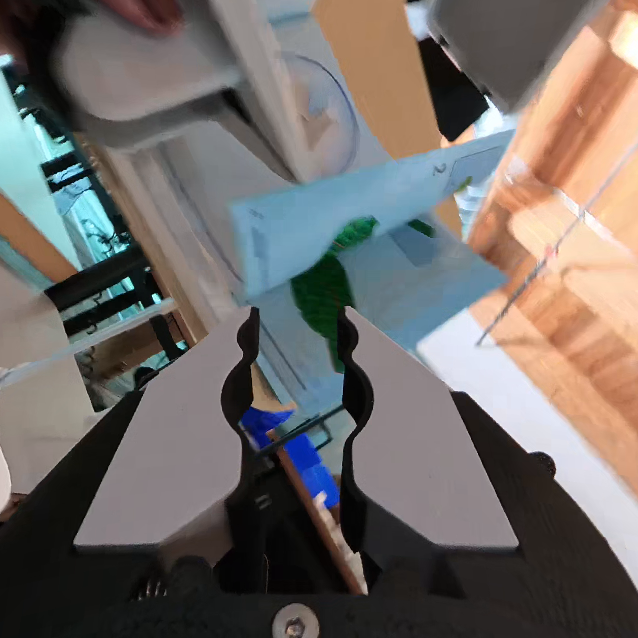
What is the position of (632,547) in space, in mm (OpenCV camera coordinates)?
(2417, 1798, 3188)

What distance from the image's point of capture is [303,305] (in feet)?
0.678

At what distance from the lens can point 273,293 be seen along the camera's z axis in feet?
0.706

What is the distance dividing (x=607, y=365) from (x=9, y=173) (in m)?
4.052

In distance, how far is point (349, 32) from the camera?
10.56 inches

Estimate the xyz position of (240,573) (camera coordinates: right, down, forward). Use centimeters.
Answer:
(-16.9, 53.5, 80.6)

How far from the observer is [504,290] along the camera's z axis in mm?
4127

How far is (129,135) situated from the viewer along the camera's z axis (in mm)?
142

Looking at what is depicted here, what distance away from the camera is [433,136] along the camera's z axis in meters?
0.324

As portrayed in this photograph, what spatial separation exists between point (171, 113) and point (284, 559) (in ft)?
5.465

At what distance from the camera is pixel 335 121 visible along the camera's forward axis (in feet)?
0.874

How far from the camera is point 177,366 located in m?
0.100

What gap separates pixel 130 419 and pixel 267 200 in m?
0.095

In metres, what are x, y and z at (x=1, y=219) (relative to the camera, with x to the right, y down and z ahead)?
(-0.308, -0.094, 0.384)

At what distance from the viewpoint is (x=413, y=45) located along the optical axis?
0.303m

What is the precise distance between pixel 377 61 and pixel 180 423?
11.23 inches
